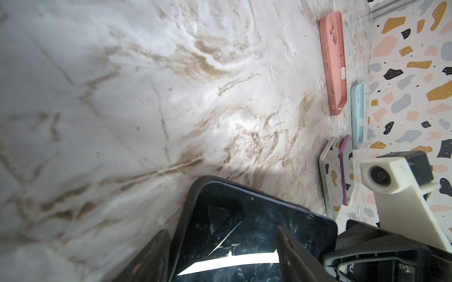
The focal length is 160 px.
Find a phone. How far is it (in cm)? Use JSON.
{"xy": [346, 150], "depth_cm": 32.2}
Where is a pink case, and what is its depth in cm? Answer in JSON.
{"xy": [330, 24], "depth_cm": 25.0}
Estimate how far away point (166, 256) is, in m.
0.090
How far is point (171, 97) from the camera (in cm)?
9.6
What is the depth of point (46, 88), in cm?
6.3
